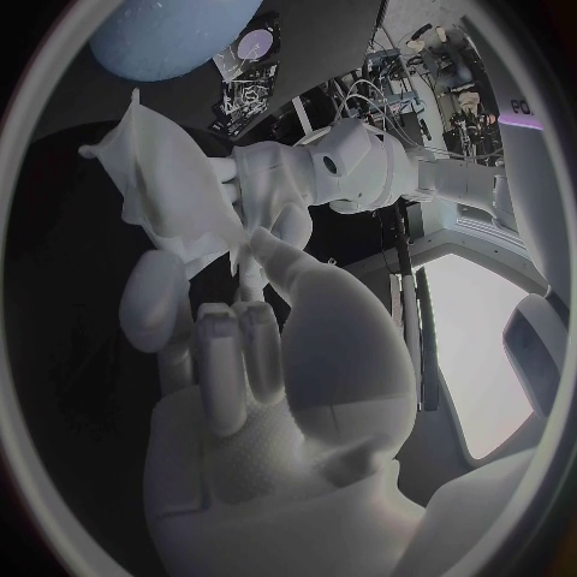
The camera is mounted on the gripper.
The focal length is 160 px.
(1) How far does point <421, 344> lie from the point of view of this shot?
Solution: 14.5 inches.
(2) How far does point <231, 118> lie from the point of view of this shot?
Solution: 16.1 inches.
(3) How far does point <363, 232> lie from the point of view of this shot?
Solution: 105.1 inches.
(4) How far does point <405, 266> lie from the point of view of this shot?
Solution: 19.1 inches.
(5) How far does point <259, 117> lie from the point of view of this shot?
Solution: 19.4 inches.
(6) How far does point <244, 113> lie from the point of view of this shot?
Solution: 16.7 inches.
